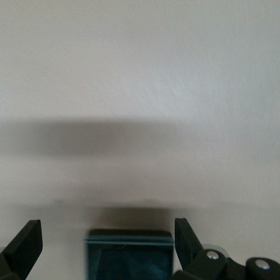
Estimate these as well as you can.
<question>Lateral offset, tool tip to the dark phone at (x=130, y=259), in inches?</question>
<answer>right 0.7 inches</answer>
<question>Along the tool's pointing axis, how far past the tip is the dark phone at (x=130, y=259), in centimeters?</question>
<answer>1.5 centimeters</answer>
